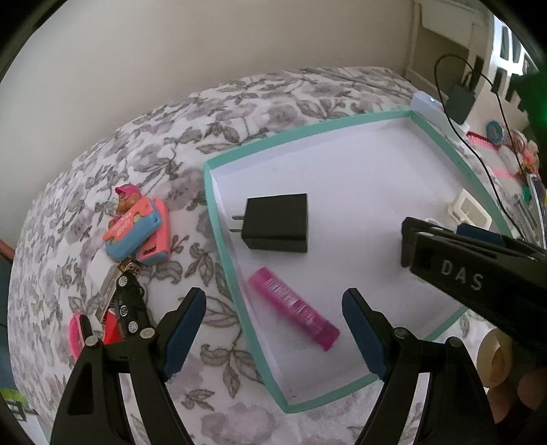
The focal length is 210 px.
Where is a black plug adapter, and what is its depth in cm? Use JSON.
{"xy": [277, 223], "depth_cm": 15.8}
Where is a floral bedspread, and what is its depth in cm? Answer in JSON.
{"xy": [274, 103], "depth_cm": 28.5}
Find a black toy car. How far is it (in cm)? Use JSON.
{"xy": [128, 301], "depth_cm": 14.6}
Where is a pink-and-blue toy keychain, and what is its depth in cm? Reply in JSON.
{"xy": [138, 233], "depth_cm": 16.7}
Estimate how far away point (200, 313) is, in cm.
9.8
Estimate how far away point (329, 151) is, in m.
0.221
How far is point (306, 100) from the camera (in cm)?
26.0
